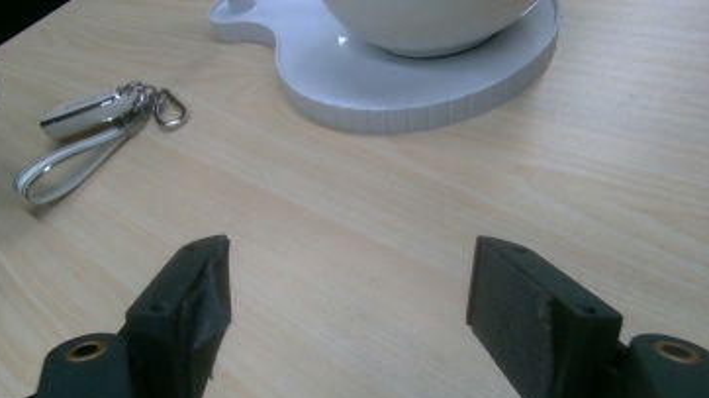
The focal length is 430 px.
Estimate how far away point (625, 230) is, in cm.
16.6
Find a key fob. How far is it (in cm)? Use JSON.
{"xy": [87, 112], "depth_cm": 28.1}
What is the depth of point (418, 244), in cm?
18.4
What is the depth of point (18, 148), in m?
0.313
